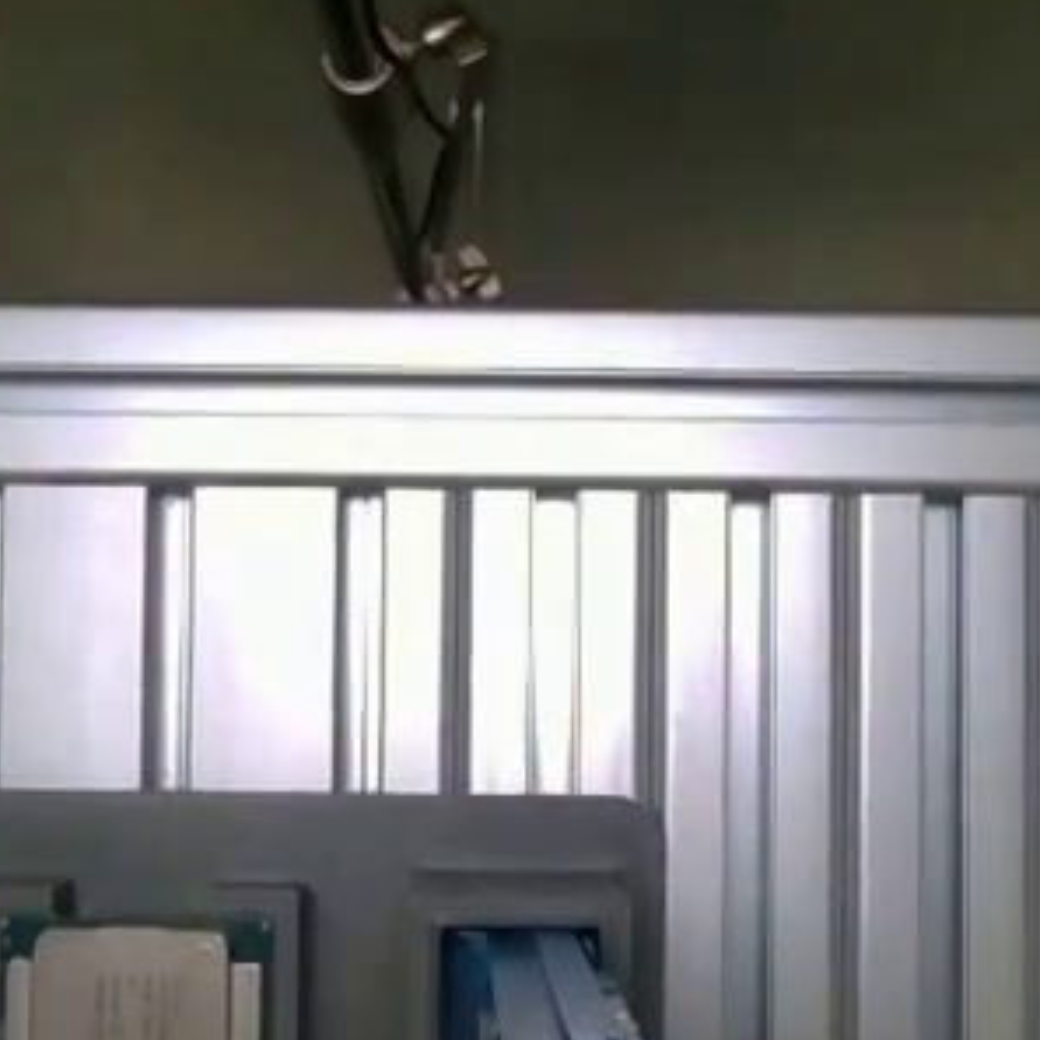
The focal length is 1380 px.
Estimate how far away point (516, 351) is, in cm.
28.6
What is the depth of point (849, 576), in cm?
28.5
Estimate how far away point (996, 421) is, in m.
0.29
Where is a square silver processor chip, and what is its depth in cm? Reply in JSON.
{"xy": [120, 1003], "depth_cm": 26.1}
